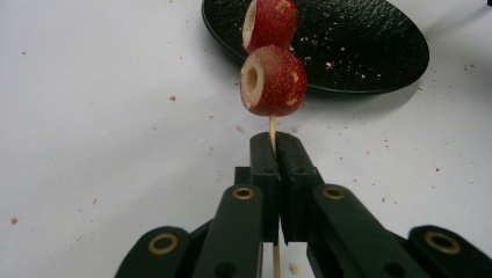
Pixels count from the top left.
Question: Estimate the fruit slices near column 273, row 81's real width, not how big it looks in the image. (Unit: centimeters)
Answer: 2.5 cm

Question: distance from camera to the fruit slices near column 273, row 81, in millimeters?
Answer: 82 mm

